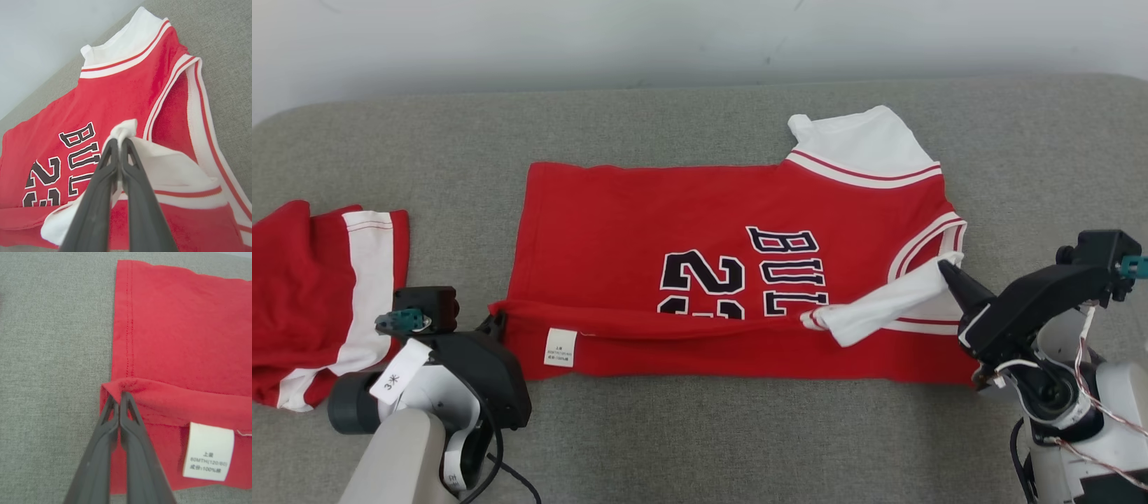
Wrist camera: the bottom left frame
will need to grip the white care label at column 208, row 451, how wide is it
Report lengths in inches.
roughly 1.0 in
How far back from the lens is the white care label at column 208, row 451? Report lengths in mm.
Close to 99 mm.
